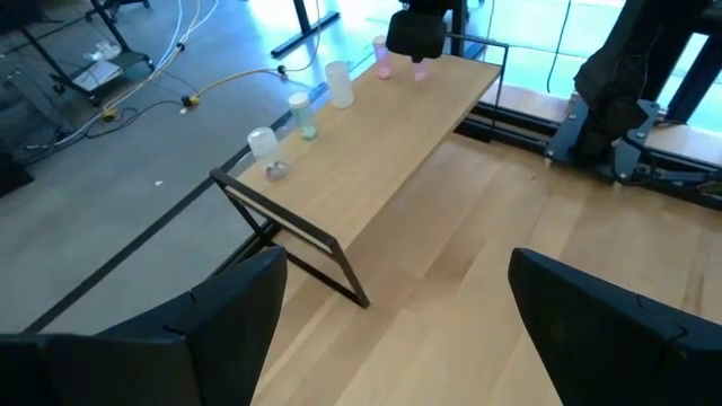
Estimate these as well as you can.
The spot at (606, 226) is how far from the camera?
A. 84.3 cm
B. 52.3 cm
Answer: B
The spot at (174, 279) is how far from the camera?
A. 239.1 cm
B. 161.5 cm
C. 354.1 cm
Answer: B
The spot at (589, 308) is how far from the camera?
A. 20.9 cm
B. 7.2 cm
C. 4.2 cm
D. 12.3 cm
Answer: B
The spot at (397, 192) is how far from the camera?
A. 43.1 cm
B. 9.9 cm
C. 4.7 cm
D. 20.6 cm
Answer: A
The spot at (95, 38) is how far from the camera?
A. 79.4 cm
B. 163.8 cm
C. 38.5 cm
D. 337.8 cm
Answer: D
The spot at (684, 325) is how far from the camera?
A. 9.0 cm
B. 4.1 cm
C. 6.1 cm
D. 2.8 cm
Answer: C
